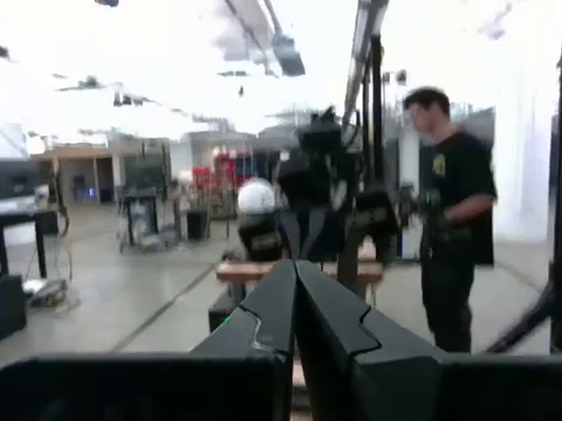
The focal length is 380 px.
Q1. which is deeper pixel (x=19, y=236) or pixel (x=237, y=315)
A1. pixel (x=19, y=236)

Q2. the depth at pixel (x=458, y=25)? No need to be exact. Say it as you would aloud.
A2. four hundred seventy-four centimetres

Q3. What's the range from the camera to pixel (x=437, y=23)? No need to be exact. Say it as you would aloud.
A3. four hundred seventy-six centimetres

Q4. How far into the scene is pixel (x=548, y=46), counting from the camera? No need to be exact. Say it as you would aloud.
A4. four hundred sixty centimetres

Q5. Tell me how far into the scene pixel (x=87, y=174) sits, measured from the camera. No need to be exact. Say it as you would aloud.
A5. five hundred thirty-three centimetres

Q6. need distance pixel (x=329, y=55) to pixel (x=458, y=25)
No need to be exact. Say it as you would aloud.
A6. one hundred sixty-nine centimetres

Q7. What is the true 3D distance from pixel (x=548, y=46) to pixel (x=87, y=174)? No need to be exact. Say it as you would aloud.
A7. six hundred eighteen centimetres

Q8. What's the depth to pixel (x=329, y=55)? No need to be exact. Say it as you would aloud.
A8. four hundred fifty centimetres

